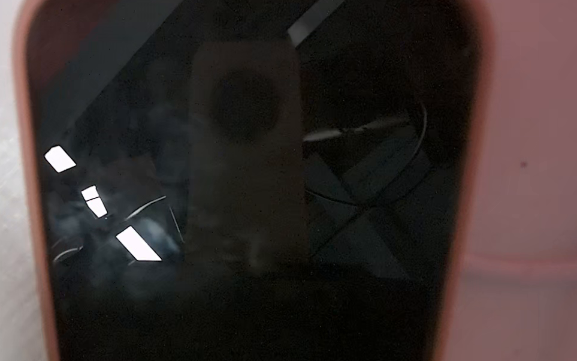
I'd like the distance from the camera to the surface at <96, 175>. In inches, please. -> 2.6
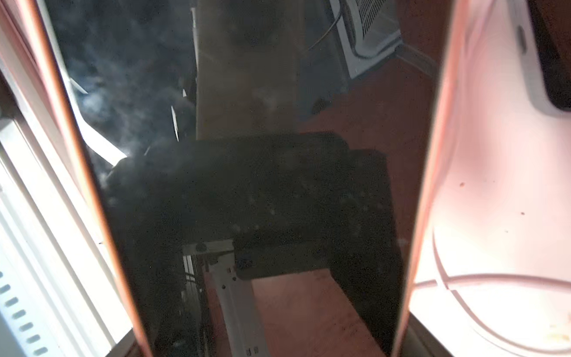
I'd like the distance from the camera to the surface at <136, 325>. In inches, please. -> 2.7
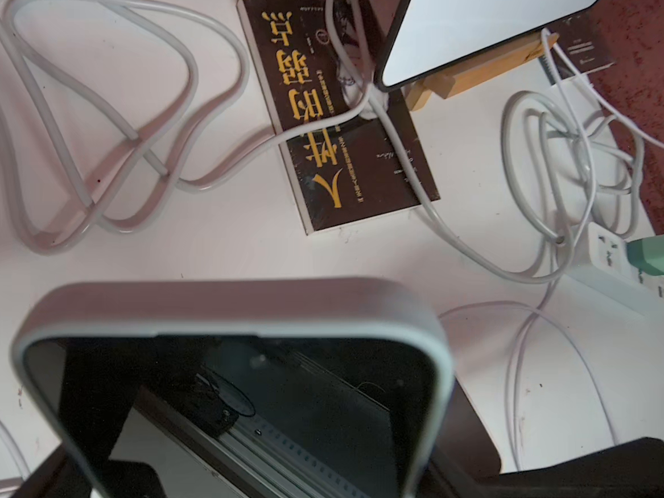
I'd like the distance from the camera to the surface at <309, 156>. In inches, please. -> 12.7
